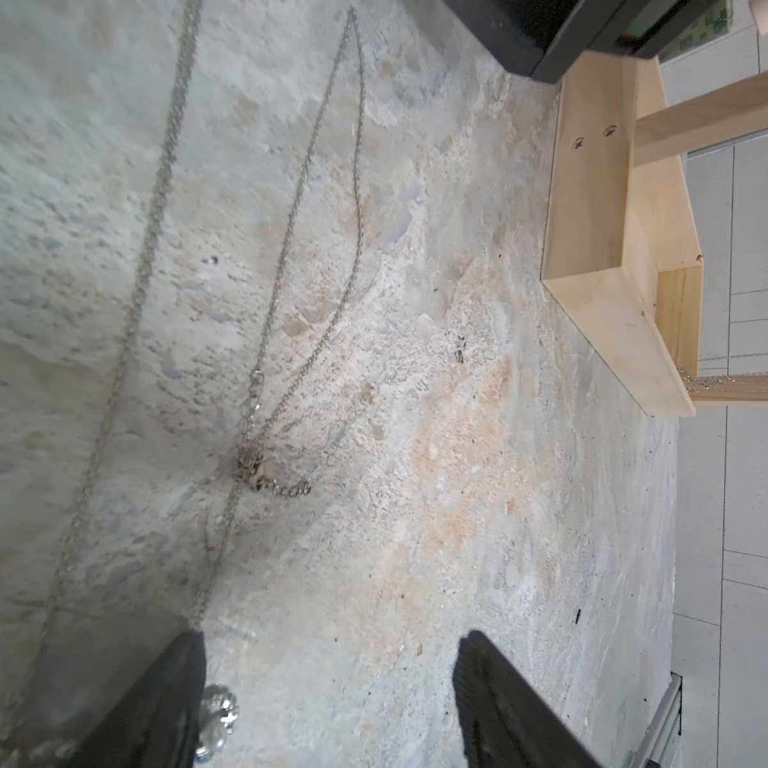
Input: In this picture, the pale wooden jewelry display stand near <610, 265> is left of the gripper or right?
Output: Right
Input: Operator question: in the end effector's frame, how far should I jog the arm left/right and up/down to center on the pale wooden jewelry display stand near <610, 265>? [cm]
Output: Right by 14 centimetres, up by 5 centimetres
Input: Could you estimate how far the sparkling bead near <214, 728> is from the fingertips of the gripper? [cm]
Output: About 4 centimetres
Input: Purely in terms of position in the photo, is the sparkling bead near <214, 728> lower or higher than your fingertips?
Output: Lower
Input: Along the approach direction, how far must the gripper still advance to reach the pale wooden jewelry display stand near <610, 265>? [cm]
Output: About 16 centimetres
